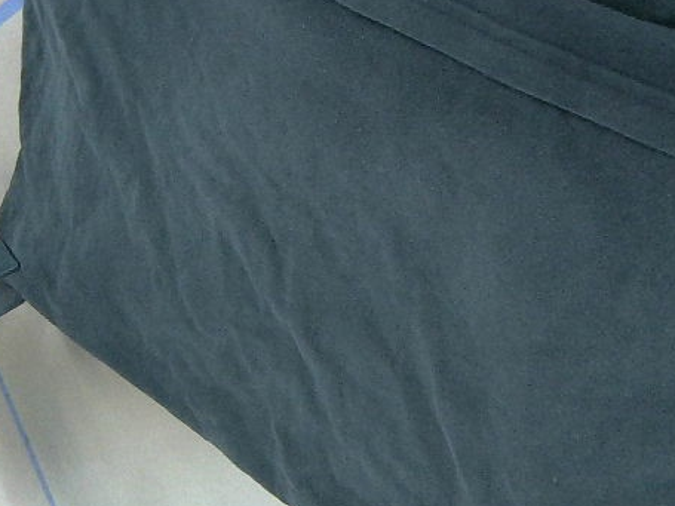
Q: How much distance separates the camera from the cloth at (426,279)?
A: Approx. 30.2 cm.
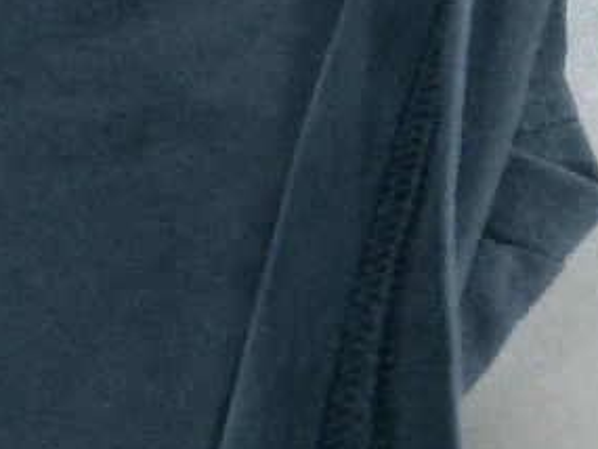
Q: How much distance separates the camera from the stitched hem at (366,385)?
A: Approx. 16.0 cm.
